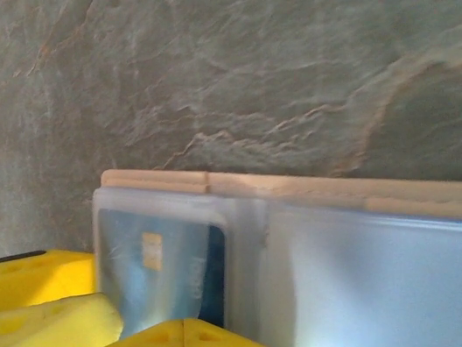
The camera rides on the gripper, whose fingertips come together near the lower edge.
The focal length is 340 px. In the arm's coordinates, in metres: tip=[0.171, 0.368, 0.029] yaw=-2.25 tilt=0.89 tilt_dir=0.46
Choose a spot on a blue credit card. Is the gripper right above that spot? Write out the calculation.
Blue credit card: pixel (161, 265)
Going straight down, the gripper lands at: (220, 321)
Gap right in the image ~ -0.015 m
Gap up in the image ~ 0.016 m
Image right, in the arm's axes = (cos(yaw), sin(yaw)) = (cos(-2.25), sin(-2.25)) = (-0.628, -0.778)
Image up, in the arm's axes = (-sin(yaw), cos(yaw)) = (0.778, -0.628)
Move = gap right * image right + gap up * image up = -0.015 * (-0.628, -0.778) + 0.016 * (0.778, -0.628) = (0.022, 0.002) m
Goal = tip + move = (0.171, 0.368) + (0.022, 0.002) = (0.193, 0.370) m
Length of the move = sqrt(0.022**2 + 0.002**2) = 0.022 m
Lined up (within 0.02 m)? 0.022 >= 0.02, so no
